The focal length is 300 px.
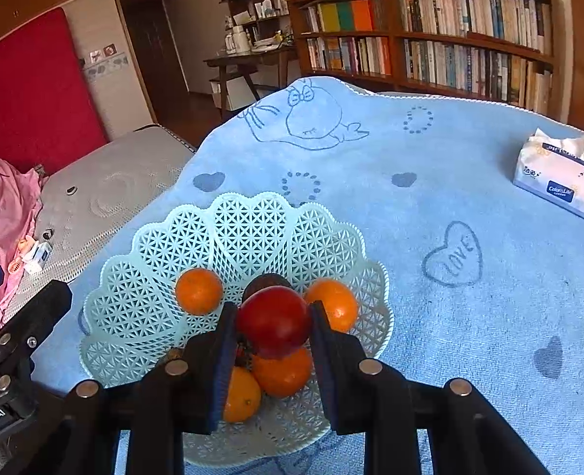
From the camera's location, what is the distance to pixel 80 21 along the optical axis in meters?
2.007

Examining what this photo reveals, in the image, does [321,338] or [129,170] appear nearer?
[321,338]

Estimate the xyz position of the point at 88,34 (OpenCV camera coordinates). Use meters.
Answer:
(-2.194, -2.249, 2.182)

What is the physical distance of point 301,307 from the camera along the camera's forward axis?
11.2cm

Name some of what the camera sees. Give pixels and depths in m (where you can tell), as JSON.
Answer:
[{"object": "orange", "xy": [198, 291], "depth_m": 0.222}, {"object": "lattice basket", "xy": [227, 228], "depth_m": 0.269}, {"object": "dark brown fruit", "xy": [264, 283]}, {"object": "red fruit", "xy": [274, 320], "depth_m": 0.106}, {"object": "blue cloth", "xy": [496, 302], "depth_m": 0.203}]

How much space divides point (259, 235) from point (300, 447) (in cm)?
18.5

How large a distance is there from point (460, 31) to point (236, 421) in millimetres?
1476

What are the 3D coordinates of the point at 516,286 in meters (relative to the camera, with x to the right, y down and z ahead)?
(0.197, 0.043, 0.207)

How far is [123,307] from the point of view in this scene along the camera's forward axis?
0.693 feet

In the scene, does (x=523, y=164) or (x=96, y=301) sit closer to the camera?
(x=96, y=301)

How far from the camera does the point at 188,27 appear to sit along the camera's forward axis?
3.630 m

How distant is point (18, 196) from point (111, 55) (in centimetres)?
223.8

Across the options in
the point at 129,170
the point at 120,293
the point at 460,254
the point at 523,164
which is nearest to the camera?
the point at 120,293

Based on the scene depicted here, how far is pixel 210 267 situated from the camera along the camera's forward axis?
0.264 metres

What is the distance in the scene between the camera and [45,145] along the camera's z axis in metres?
2.201

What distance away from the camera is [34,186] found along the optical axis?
1572mm

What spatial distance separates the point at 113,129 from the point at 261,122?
132.46 inches

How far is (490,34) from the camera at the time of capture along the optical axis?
819mm
